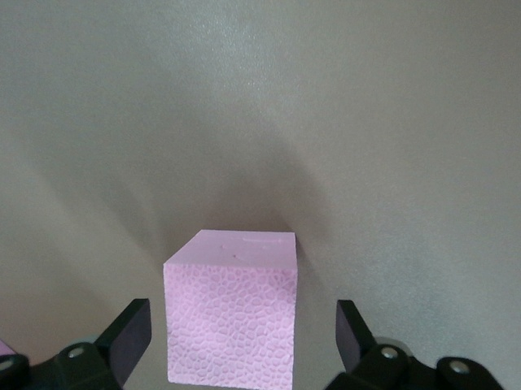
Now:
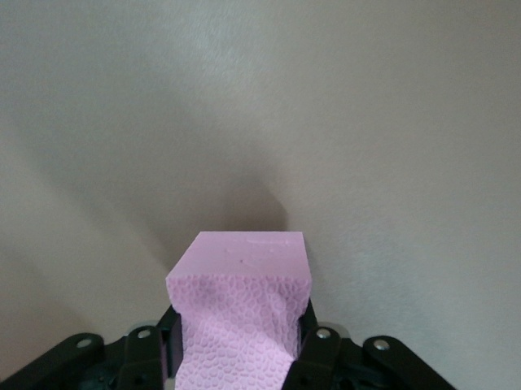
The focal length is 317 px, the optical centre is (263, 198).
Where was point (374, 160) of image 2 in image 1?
[410, 126]
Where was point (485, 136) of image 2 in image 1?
out of view
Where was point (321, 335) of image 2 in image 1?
on the gripper
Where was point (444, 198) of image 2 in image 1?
[491, 166]
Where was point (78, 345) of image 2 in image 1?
on the gripper
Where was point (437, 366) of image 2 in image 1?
[486, 356]
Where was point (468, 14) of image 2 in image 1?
out of view
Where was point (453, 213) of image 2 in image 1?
[500, 183]
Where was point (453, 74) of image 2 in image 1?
[500, 26]
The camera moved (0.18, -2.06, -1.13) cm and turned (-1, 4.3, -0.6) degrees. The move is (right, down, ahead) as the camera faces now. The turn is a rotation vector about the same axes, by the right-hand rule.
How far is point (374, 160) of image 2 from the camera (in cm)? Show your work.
Same point in image 1: (410, 126)
Lens distortion: small
Without the rotation = (410, 126) rotated by (1, -4.3, 0.6) degrees = (383, 124)
Shift in y = 124 - 160 = -36 px
Pixels from centre = 124 - 198 = -74 px
Depth = (focal length * move down - pixels from centre * move ahead) / shift = (317 * (-2.06) - (-74) * (-1.13)) / (-36) = (-653.02 - 83.62) / (-36) = -736.64 / (-36) = 20.5 cm
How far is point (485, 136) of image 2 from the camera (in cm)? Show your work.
Same point in image 1: out of view, so can't triangulate
Estimated depth ≈ 19.7 cm
